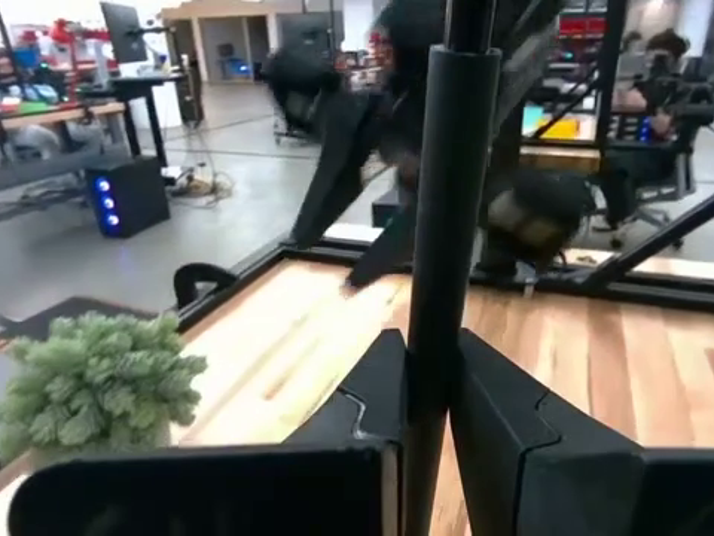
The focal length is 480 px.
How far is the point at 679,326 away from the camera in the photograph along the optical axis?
1.936 feet

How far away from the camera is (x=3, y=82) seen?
3.49 metres

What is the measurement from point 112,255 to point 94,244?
28.5cm

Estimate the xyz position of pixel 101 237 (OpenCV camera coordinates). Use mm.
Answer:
(-1807, -216, 3570)

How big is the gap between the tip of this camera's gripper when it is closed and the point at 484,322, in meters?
0.54

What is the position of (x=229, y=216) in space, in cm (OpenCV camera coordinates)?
(-98.7, -40.0, 386.9)

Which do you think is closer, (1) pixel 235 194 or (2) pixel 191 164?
(1) pixel 235 194

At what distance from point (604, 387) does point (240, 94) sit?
6.21 meters

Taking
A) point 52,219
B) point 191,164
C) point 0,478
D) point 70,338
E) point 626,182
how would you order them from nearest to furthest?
point 70,338, point 0,478, point 626,182, point 52,219, point 191,164

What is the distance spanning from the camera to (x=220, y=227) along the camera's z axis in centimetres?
362.8

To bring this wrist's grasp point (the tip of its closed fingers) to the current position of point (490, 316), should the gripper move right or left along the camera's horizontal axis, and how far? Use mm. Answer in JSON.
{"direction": "right", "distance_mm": 163}

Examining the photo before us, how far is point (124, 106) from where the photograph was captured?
381.5 cm

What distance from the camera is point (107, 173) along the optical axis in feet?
11.08

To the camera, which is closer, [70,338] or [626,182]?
[70,338]

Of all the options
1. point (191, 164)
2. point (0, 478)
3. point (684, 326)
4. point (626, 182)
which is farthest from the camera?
point (191, 164)

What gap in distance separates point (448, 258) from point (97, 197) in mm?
3861

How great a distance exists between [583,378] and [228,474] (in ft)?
1.80

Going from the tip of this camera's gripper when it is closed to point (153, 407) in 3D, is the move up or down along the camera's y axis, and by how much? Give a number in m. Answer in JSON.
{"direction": "down", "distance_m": 0.087}

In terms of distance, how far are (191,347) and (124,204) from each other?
325.1 cm

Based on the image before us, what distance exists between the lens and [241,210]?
13.035ft

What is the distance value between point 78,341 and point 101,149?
399.0 cm

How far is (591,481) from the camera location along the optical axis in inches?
1.74

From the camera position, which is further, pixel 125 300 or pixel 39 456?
pixel 125 300

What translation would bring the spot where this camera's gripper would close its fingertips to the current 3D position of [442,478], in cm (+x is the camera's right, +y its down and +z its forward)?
(5.5, 16.1, 29.8)

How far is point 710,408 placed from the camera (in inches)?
17.87

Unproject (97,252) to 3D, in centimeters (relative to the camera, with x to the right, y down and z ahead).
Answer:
(-170.5, -10.2, 331.1)

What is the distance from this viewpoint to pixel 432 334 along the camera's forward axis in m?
0.09
